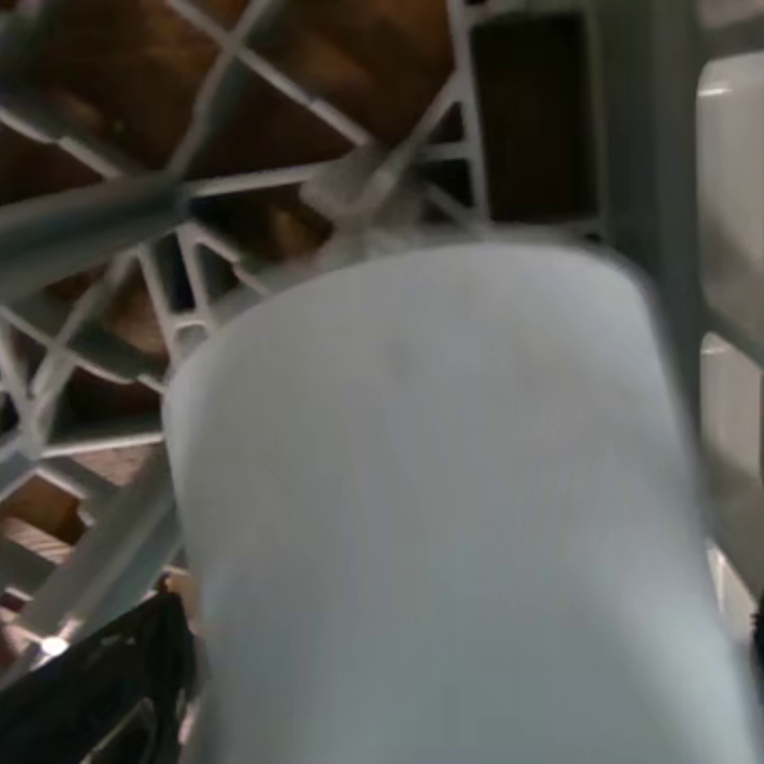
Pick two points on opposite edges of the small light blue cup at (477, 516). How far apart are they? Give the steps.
True size ≈ 6.0 cm
Opposite edges: (187, 550), (697, 492)
Apparent size = √((697 − 187)² + (550 − 492)²) = 513 px
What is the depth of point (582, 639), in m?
0.067
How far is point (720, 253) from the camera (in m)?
0.107
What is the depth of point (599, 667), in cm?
6.6
